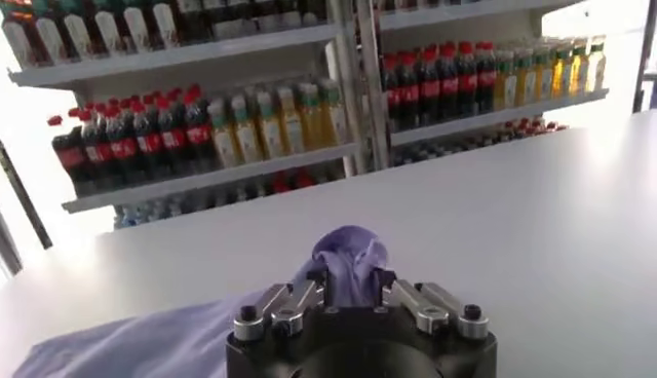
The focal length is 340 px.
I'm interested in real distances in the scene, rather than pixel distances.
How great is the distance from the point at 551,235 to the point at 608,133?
0.401 meters

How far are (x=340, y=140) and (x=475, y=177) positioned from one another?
638 millimetres

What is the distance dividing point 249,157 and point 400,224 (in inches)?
29.21

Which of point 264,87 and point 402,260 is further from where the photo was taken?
point 264,87

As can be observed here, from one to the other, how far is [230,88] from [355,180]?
3.035ft

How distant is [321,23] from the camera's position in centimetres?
101.5

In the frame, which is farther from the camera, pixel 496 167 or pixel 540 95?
pixel 540 95

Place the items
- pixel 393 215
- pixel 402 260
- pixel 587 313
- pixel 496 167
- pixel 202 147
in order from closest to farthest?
pixel 587 313
pixel 402 260
pixel 393 215
pixel 496 167
pixel 202 147

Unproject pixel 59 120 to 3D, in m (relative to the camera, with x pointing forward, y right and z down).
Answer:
(0.939, -0.755, -0.206)

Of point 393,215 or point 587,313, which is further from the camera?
point 393,215

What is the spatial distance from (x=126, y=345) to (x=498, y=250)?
342 mm

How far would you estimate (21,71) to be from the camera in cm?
88.5

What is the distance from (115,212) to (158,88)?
496 millimetres

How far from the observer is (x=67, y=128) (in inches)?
38.26

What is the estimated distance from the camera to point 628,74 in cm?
120.4

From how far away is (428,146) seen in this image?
4.527 ft

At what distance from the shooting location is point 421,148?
1370 millimetres

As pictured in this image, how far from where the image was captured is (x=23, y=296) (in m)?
0.383

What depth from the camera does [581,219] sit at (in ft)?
1.184

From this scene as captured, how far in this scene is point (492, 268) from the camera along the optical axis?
1.017 ft

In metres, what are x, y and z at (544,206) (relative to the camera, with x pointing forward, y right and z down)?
(0.397, 0.255, 0.015)

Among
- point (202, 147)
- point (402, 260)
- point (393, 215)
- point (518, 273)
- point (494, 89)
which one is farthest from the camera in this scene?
point (494, 89)

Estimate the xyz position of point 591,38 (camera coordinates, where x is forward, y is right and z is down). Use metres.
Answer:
(1.214, 0.953, -0.563)
